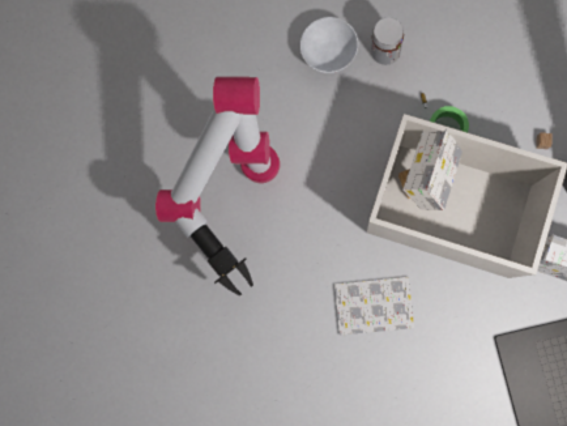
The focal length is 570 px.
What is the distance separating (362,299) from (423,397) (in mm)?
288

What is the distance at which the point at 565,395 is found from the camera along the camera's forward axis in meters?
1.35

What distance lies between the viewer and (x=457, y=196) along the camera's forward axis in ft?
4.79

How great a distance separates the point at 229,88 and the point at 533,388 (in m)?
1.02

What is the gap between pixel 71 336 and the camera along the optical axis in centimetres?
153.0

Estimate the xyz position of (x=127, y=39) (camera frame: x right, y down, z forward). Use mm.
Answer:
(-432, -481, 1638)

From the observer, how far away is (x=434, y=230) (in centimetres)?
145.4

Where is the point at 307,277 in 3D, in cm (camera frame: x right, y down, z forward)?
(6.3, 16.8, 147.8)

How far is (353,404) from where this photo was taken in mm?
1416

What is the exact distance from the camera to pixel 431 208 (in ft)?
4.23

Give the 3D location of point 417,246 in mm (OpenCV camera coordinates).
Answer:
(333, 83, 1397)

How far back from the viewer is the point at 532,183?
142.0 centimetres

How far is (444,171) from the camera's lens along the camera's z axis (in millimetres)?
1272

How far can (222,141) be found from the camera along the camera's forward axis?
1.25 meters

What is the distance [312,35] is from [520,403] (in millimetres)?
1091
